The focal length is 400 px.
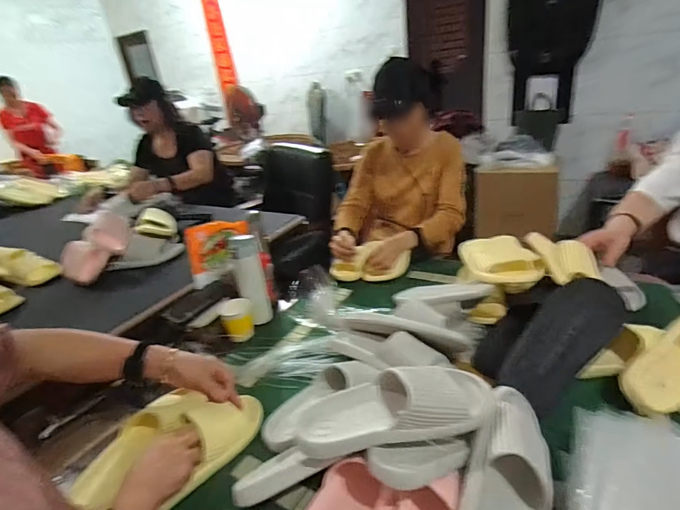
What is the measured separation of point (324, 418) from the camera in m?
0.547

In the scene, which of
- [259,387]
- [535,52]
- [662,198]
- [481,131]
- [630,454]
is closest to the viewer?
[630,454]

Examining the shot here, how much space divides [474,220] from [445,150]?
1.120 metres

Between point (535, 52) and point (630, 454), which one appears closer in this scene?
point (630, 454)

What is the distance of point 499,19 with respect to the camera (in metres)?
2.009

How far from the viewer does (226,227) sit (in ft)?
3.287

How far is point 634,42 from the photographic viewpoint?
69.62 inches

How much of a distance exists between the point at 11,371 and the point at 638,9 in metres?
2.448

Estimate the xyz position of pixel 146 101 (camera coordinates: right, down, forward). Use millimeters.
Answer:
(-813, -642, 1658)

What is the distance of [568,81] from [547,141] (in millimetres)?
296

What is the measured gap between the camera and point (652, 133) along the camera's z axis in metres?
1.829

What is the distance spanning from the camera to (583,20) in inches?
72.53

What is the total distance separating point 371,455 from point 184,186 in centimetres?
148.7

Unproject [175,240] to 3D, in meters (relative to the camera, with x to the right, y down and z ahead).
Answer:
(-0.510, -0.046, 1.232)

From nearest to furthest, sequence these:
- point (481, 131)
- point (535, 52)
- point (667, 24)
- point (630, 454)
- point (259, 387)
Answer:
point (630, 454), point (259, 387), point (667, 24), point (535, 52), point (481, 131)

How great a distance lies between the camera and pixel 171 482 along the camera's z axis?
1.776ft

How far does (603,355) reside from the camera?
0.642 m

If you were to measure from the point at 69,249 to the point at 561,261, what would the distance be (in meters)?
1.168

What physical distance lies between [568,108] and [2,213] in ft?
8.774

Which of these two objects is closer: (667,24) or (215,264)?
(215,264)

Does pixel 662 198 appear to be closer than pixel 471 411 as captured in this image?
No

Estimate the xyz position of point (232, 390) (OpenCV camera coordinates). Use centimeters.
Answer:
(-19.0, 24.0, 70.0)

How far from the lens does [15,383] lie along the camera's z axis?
0.614 meters
